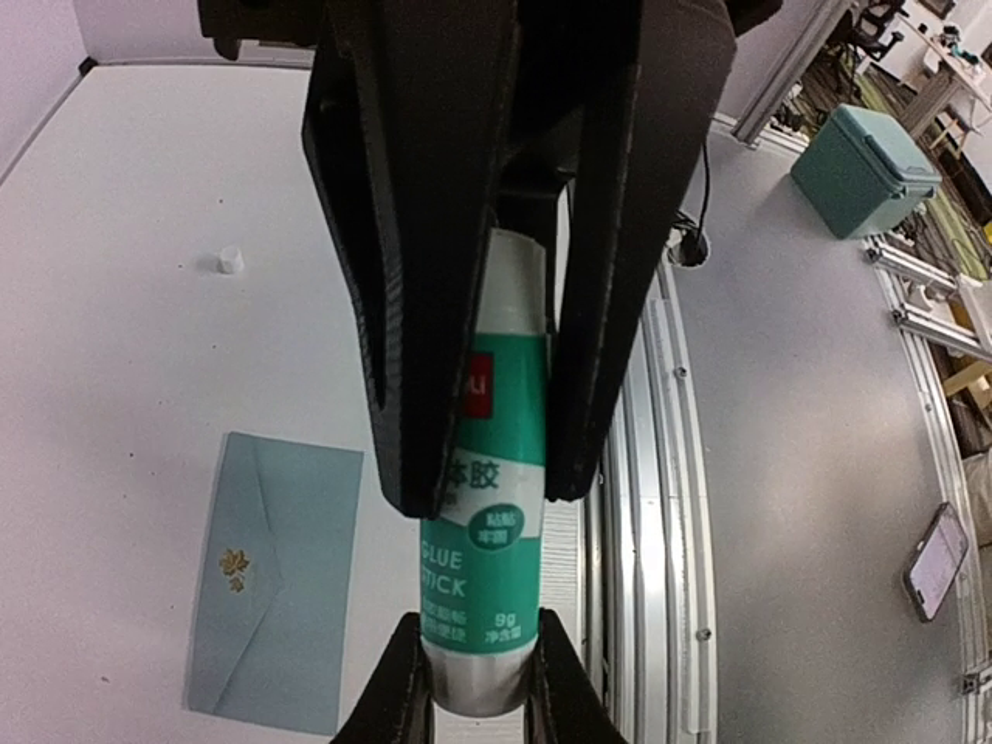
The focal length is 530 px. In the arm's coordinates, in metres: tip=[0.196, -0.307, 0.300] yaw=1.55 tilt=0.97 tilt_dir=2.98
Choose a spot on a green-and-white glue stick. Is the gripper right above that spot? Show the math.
Green-and-white glue stick: pixel (481, 574)
Going straight down, the gripper lands at: (480, 634)
Gap right in the image ≈ -0.006 m
Gap up in the image ≈ 0.009 m
Image right, in the arm's axes = (cos(yaw), sin(yaw)) = (cos(1.55), sin(1.55)) = (0.021, 1.000)
Image up, in the arm's axes = (-sin(yaw), cos(yaw)) = (-1.000, 0.021)
Move = gap right · image right + gap up · image up = -0.006 · (0.021, 1.000) + 0.009 · (-1.000, 0.021) = (-0.009, -0.006) m
New position = tip + move = (0.196, -0.307) + (-0.009, -0.006) = (0.187, -0.313) m
Distance to move = √((-0.009)² + (-0.006)²) = 0.011 m
Lined up (within 0.02 m)? 0.011 < 0.02, so yes
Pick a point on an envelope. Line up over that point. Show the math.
Envelope: pixel (279, 582)
Going straight down, the gripper lands at: (480, 634)
Gap right in the image ≈ -0.090 m
Gap up in the image ≈ 0.029 m
Image right, in the arm's axes = (cos(yaw), sin(yaw)) = (cos(1.55), sin(1.55)) = (0.021, 1.000)
Image up, in the arm's axes = (-sin(yaw), cos(yaw)) = (-1.000, 0.021)
Move = gap right · image right + gap up · image up = -0.090 · (0.021, 1.000) + 0.029 · (-1.000, 0.021) = (-0.031, -0.089) m
New position = tip + move = (0.196, -0.307) + (-0.031, -0.089) = (0.165, -0.396) m
Distance to move = √((-0.031)² + (-0.089)²) = 0.094 m
Already lined up (within 0.02 m)? 0.094 ≥ 0.02, so no
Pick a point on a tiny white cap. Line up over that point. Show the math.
Tiny white cap: pixel (231, 259)
Going straight down, the gripper lands at: (480, 634)
Gap right in the image ≈ -0.177 m
Gap up in the image ≈ 0.296 m
Image right, in the arm's axes = (cos(yaw), sin(yaw)) = (cos(1.55), sin(1.55)) = (0.021, 1.000)
Image up, in the arm's axes = (-sin(yaw), cos(yaw)) = (-1.000, 0.021)
Move = gap right · image right + gap up · image up = -0.177 · (0.021, 1.000) + 0.296 · (-1.000, 0.021) = (-0.300, -0.171) m
New position = tip + move = (0.196, -0.307) + (-0.300, -0.171) = (-0.104, -0.478) m
Distance to move = √((-0.300)² + (-0.171)²) = 0.345 m
Already lined up (within 0.02 m)? 0.345 ≥ 0.02, so no
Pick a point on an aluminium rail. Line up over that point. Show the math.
Aluminium rail: pixel (667, 512)
Going straight down, the gripper lands at: (480, 634)
Gap right in the image ≈ 0.220 m
Gap up in the image ≈ 0.096 m
Image right, in the arm's axes = (cos(yaw), sin(yaw)) = (cos(1.55), sin(1.55)) = (0.021, 1.000)
Image up, in the arm's axes = (-sin(yaw), cos(yaw)) = (-1.000, 0.021)
Move = gap right · image right + gap up · image up = 0.220 · (0.021, 1.000) + 0.096 · (-1.000, 0.021) = (-0.091, 0.222) m
New position = tip + move = (0.196, -0.307) + (-0.091, 0.222) = (0.105, -0.085) m
Distance to move = √((-0.091)² + 0.222²) = 0.240 m
Already lined up (within 0.02 m)? 0.240 ≥ 0.02, so no
